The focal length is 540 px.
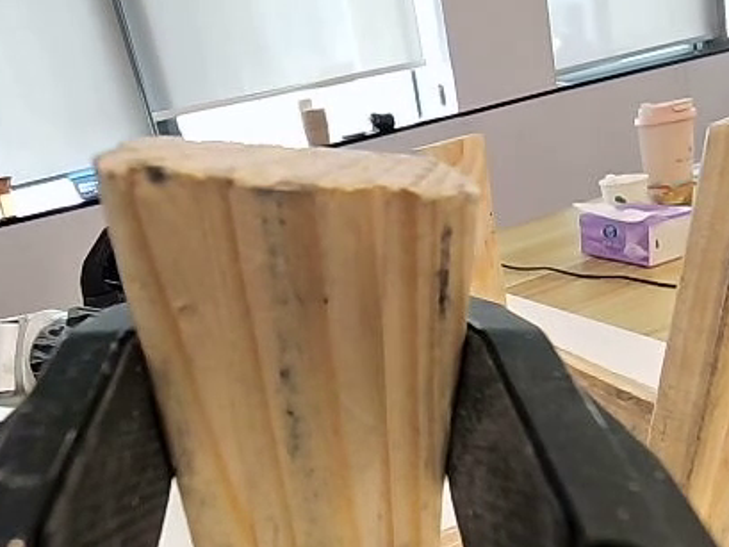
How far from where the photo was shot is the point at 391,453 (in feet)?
0.245

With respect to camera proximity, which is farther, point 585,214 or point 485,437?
point 585,214

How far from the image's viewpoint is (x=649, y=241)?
76.1 cm

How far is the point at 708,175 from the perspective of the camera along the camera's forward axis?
14.5cm

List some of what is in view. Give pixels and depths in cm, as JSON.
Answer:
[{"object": "leg", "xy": [298, 432], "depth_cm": 7.1}]

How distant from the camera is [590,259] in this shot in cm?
86.4

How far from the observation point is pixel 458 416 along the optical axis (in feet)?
0.255

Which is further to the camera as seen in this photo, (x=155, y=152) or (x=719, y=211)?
(x=719, y=211)

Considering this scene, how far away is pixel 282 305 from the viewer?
64mm

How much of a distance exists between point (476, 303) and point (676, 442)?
12.0 centimetres

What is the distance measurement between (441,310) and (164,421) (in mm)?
41

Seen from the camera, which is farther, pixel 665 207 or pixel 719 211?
pixel 665 207

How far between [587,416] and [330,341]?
30mm

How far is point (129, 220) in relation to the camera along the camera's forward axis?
62 mm

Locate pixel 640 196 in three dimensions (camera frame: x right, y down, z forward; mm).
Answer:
(460, -128, 984)

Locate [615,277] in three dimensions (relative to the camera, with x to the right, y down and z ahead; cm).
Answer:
(33.1, 0.6, 77.0)

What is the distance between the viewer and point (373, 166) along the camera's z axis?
70 mm
